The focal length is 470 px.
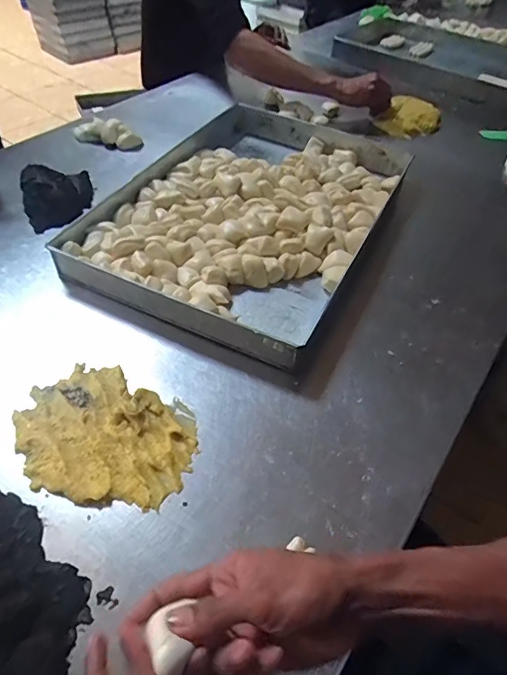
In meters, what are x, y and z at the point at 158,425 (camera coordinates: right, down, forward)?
(-0.112, 0.104, 0.552)

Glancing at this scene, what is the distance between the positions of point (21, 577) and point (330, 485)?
0.315 m

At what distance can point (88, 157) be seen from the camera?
39.55 inches

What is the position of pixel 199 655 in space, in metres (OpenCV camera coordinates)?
(-0.034, 0.204, 0.302)

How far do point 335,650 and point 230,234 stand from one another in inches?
23.81

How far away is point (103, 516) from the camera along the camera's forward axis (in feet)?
1.579

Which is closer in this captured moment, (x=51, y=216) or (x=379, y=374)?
(x=379, y=374)

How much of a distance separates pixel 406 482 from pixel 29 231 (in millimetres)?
712

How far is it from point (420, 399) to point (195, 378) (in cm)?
30.0

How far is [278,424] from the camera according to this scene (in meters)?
0.575

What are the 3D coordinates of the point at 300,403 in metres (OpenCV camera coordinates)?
(0.060, 0.085, 0.598)

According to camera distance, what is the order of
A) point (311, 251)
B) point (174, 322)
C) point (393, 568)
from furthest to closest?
point (311, 251), point (174, 322), point (393, 568)

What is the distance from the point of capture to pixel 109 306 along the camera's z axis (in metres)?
0.700

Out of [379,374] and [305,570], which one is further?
[379,374]

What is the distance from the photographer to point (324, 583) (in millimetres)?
312

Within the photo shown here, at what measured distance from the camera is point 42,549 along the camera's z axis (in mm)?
458

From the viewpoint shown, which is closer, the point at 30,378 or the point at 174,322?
the point at 30,378

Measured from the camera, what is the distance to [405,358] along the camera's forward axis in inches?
26.10

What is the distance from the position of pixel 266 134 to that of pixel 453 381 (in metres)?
0.712

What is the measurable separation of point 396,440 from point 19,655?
434 millimetres

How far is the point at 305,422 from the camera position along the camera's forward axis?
1.891ft

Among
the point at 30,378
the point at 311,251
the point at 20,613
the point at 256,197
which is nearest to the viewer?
the point at 20,613

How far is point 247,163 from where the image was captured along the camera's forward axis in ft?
3.035
